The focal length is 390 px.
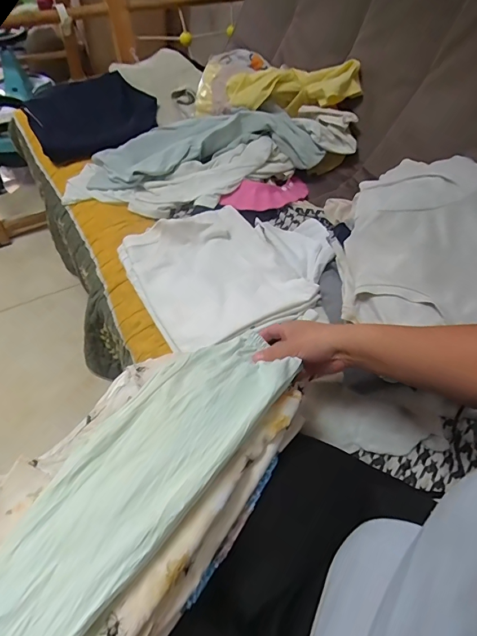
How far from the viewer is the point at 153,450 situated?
0.355 metres

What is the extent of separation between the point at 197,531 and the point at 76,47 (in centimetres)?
228.5

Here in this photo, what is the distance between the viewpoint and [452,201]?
604 mm

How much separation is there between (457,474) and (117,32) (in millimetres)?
1423

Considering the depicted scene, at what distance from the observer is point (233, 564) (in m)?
0.411

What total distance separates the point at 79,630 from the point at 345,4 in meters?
1.169

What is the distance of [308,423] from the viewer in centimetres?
56.1

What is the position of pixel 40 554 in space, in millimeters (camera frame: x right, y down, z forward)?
(-155, 185, 305)

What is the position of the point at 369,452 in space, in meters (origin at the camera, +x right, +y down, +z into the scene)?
(0.183, 0.189, 0.548)

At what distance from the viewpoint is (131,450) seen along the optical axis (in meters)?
0.358

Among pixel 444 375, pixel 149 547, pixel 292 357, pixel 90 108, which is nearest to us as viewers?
pixel 149 547

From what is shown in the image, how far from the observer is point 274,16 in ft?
3.549

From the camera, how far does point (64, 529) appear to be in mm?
314

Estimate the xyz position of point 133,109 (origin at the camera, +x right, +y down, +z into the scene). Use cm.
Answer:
(-26.5, -52.4, 98.2)

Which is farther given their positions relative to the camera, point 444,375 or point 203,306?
point 203,306

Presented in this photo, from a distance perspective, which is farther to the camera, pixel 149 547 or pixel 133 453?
pixel 133 453

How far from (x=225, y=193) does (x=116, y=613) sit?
28.95 inches

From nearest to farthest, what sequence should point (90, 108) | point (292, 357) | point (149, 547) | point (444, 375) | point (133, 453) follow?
point (149, 547) < point (133, 453) < point (444, 375) < point (292, 357) < point (90, 108)

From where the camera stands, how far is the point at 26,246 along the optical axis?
51.80 inches

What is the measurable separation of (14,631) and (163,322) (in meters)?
0.395

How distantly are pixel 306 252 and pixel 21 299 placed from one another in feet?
3.033

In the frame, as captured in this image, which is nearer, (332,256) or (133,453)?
(133,453)

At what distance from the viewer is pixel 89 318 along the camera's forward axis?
28.91 inches
